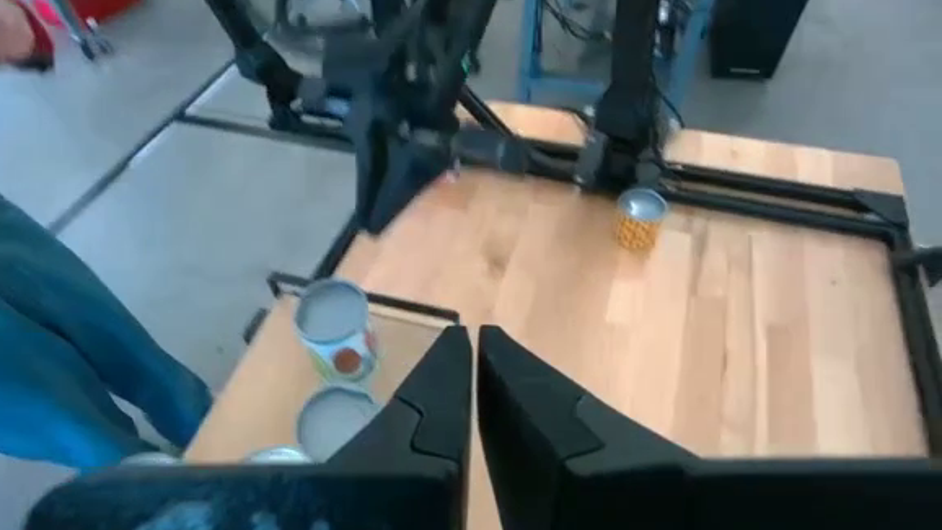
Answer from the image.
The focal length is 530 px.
Q: How long is the small can seen at (x=639, y=204), as best you can tell (cm)? Tell me briefly.
A: Around 8.7 centimeters, longest side.
Q: Guess how far the small can seen at (x=639, y=204) is from the lens. Answer in cm. Tell me briefly.
A: Somewhere near 73.2 centimeters.
